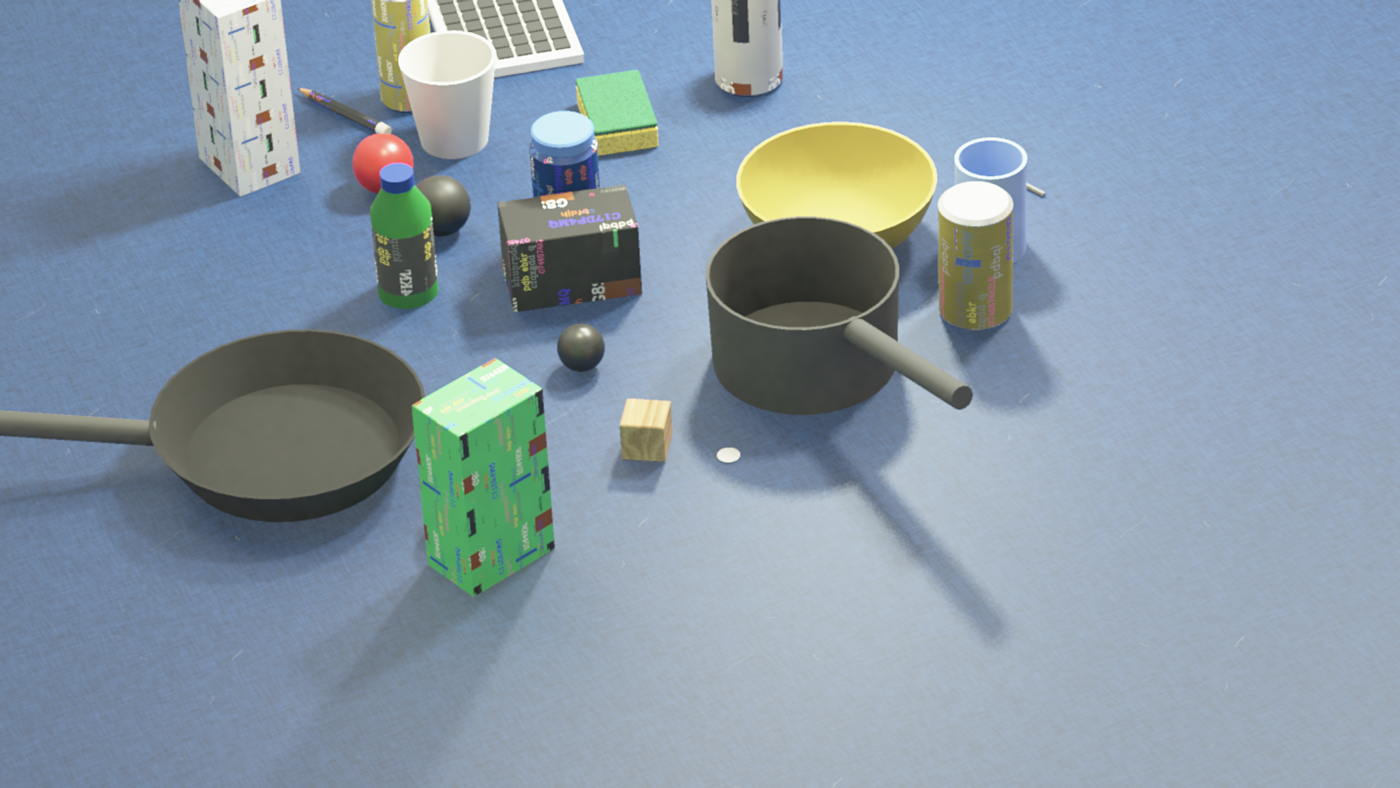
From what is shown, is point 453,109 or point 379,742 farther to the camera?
point 453,109

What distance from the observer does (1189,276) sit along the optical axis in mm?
3976

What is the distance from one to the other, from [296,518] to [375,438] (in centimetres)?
12.5

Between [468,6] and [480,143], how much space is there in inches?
9.11

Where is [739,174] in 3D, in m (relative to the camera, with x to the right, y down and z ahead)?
(0.036, -0.201, 4.014)

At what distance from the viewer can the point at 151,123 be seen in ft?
13.913

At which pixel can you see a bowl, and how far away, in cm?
[840, 178], 408.3 cm

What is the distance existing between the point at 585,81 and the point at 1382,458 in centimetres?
90.6

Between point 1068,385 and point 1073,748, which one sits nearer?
point 1073,748

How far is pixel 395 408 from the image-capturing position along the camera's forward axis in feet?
12.617

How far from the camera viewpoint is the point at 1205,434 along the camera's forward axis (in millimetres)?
3792

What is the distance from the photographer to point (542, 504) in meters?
3.666

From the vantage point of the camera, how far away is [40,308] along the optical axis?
4.007 meters

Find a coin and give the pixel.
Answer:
[728, 455]

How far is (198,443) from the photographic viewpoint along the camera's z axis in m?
3.832

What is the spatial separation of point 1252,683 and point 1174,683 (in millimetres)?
63

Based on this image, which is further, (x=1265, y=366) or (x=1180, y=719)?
(x=1265, y=366)

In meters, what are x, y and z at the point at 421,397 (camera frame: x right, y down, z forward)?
(-0.242, 0.003, 3.805)

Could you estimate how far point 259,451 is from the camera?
3.819 m
